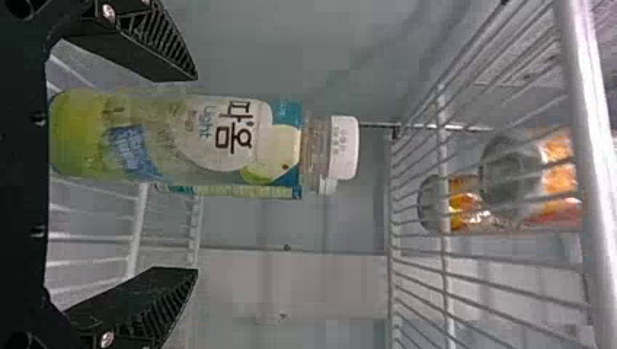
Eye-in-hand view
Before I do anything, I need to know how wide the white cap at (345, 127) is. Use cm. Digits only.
1.6
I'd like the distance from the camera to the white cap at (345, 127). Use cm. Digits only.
18.6
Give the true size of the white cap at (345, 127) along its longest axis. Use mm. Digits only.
37
